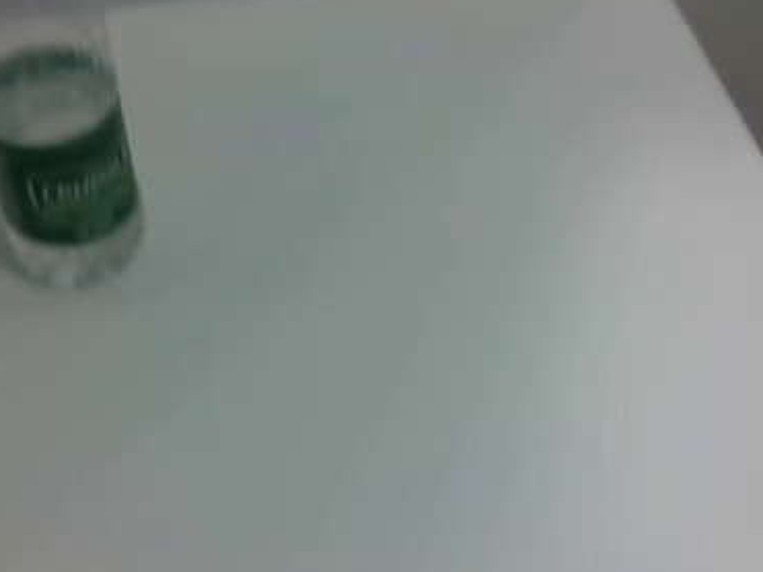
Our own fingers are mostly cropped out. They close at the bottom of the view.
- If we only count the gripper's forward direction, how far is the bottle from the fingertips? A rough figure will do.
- Around 360 mm to go.
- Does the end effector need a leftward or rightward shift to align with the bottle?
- Left, that's it.
